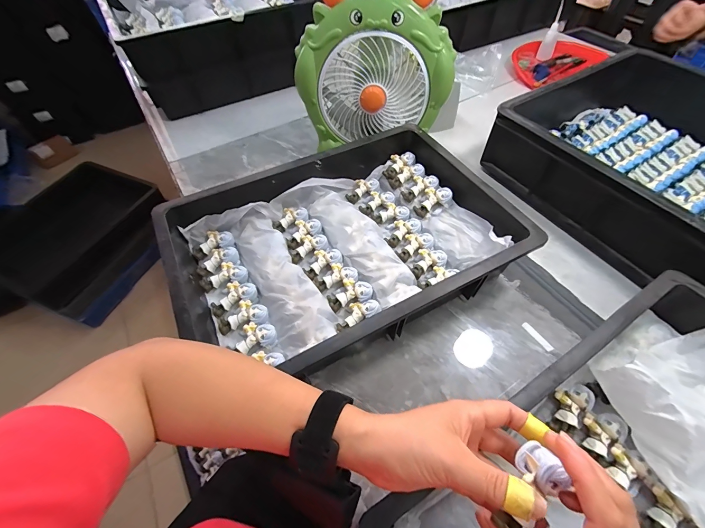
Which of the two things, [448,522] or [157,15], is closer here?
[448,522]

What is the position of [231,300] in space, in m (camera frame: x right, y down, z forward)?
(-0.169, 0.051, 0.440)

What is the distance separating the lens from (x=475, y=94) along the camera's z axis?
792 mm

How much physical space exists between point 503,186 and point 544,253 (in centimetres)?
16.7

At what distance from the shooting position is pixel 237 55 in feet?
2.42

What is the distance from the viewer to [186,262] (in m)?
0.50

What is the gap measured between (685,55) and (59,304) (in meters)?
2.65

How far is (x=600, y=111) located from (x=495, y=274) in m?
0.50

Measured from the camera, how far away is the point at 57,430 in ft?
0.64

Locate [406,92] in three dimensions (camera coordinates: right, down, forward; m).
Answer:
(0.090, -0.285, 0.522)

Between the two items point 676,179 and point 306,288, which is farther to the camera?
point 676,179

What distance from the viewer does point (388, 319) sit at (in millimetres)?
340

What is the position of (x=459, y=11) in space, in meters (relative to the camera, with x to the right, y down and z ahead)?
(0.274, -0.648, 0.806)

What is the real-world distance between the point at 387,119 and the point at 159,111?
648mm

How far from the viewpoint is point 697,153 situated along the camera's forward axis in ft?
1.91

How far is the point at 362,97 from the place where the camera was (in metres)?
0.51

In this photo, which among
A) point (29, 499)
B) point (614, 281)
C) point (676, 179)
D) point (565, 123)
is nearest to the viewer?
point (29, 499)

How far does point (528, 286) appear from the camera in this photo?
46.9 centimetres

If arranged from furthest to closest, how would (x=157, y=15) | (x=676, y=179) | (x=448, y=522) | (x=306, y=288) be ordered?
(x=157, y=15) → (x=676, y=179) → (x=306, y=288) → (x=448, y=522)

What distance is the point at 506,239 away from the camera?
401mm

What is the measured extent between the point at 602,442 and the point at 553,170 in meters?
0.38

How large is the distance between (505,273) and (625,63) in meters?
0.55

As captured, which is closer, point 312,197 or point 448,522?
point 448,522
